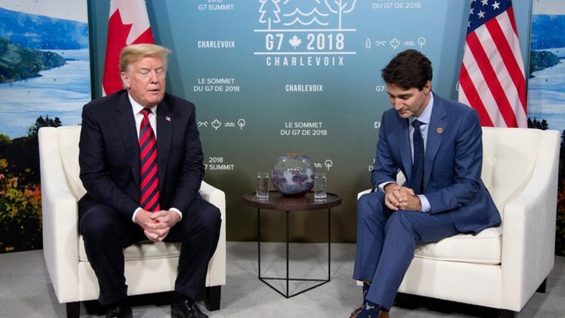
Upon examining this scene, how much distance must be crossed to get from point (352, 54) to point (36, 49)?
7.16 ft

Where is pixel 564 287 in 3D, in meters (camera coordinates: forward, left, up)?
(3.78, -1.61, -0.73)

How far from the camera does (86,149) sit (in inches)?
126

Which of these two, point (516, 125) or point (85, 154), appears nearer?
point (85, 154)

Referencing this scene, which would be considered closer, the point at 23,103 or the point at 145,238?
the point at 145,238

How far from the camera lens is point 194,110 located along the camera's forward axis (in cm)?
341

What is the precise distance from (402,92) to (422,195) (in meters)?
0.49

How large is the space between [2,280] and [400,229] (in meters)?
2.43

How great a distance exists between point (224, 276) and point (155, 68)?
1.10m

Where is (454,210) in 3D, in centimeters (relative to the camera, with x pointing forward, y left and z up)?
(312, -81, -24)

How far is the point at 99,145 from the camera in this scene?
3.19 metres

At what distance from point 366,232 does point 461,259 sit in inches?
18.0

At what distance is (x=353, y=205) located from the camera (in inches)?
186

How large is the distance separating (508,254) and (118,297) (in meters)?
1.78

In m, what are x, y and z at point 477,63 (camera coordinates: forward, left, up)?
(4.29, -1.26, 0.62)

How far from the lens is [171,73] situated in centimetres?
464

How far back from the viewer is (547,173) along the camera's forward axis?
135 inches

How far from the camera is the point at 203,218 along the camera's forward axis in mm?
3127

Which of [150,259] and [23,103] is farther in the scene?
[23,103]

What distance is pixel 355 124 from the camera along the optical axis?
15.2 ft

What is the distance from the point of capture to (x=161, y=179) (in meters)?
3.26
